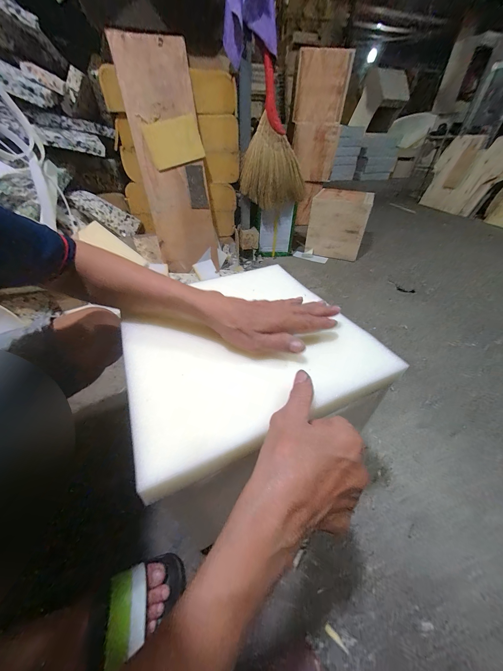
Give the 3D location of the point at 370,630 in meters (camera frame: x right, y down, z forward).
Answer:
(0.182, 0.451, 0.359)

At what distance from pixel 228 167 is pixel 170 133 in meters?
0.261

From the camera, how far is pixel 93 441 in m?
0.574

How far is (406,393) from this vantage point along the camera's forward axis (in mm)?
688

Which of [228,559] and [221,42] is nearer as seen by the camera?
[228,559]

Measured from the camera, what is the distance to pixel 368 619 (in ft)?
1.205

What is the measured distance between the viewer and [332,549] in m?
0.427

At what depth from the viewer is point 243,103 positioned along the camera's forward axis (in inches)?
37.47

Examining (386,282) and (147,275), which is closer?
(147,275)

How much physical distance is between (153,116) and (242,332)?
1.074m

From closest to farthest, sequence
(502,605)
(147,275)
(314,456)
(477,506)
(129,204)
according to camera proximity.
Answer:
1. (314,456)
2. (147,275)
3. (502,605)
4. (477,506)
5. (129,204)

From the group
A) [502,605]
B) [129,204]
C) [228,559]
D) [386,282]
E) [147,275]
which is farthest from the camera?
[386,282]

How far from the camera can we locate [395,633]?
358 millimetres

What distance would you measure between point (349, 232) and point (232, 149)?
0.733 meters

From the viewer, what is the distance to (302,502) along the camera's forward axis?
15.5cm

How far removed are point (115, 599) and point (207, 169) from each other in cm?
129.4

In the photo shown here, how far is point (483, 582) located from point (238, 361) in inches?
22.27

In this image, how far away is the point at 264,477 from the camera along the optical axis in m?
0.166

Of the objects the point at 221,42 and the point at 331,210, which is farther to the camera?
the point at 331,210

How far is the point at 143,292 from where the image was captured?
0.300 meters

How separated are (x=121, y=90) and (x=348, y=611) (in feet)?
4.977

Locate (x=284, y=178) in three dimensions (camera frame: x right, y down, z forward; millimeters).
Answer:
(161, -758, 1138)

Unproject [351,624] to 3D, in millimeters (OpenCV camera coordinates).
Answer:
(154, 447, 364)
